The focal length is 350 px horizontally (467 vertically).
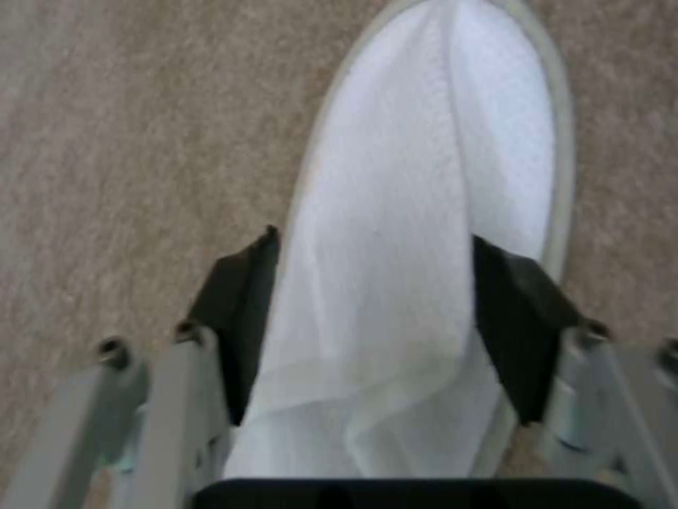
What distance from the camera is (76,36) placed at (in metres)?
0.32

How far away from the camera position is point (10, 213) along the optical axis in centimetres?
28.3

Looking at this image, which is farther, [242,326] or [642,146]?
[642,146]

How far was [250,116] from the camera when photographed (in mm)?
200

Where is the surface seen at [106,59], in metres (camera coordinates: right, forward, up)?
(-0.194, 0.283, 0.122)

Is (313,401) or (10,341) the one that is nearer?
(313,401)

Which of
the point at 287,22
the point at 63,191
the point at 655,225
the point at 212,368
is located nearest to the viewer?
the point at 212,368

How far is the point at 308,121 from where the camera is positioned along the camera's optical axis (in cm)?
18.2

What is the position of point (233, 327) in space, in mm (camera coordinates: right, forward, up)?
(-25, 80, -13)

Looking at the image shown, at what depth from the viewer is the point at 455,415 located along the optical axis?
0.12 m

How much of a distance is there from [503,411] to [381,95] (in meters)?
0.10

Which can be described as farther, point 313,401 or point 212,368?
point 313,401

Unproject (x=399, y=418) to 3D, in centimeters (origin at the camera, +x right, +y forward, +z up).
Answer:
(2.0, 11.9, -4.2)

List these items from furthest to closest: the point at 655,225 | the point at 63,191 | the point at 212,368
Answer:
the point at 63,191 → the point at 655,225 → the point at 212,368

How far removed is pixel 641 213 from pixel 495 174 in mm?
49

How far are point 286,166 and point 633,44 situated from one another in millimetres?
150

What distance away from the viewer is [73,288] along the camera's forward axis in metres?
0.23

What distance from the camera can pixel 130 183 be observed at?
23.0 cm

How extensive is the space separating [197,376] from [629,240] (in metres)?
0.14

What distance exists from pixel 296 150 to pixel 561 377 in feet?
0.46

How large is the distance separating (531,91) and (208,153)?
17.0cm

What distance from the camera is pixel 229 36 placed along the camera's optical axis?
226mm

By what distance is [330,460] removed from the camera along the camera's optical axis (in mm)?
126
